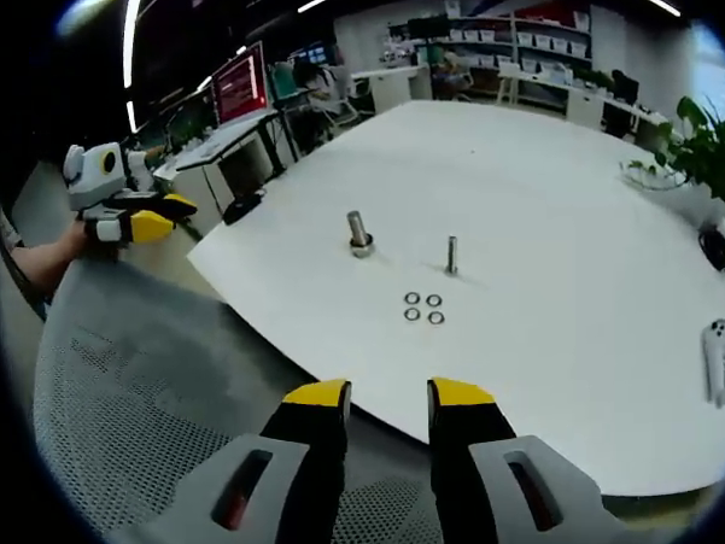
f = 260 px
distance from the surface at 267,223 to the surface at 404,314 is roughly 36.9 cm
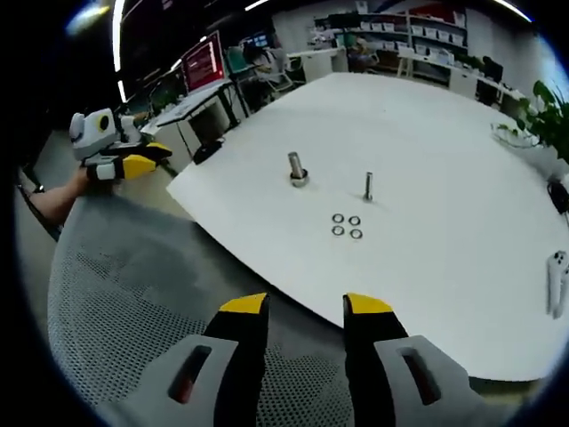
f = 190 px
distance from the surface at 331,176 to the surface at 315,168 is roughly 4.4 cm
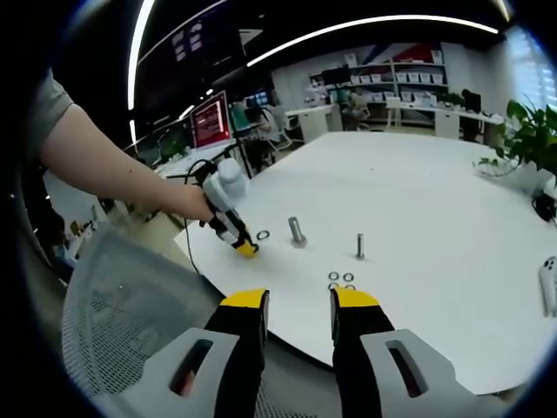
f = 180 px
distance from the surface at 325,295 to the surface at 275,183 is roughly 50.5 cm
